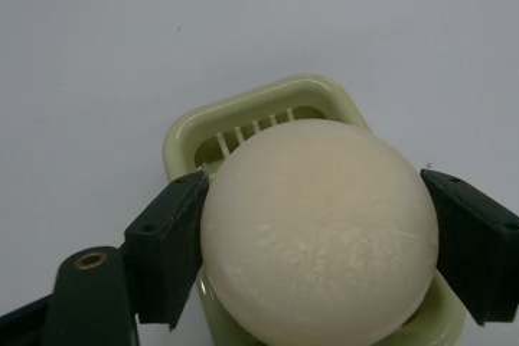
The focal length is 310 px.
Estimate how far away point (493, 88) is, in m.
0.174
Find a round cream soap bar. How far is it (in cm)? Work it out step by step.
Location: (320, 228)
Endpoints: (202, 232), (437, 232)
Span in the image = 437 - 202 = 235 px
Real span ≈ 6.0 cm
Distance from the camera = focal length · real span / span in the image = 310 · 6.0 / 235 = 7.9 cm
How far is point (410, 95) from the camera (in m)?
0.174
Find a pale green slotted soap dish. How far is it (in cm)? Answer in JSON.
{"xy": [205, 134], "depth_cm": 14.0}
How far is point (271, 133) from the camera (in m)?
0.091
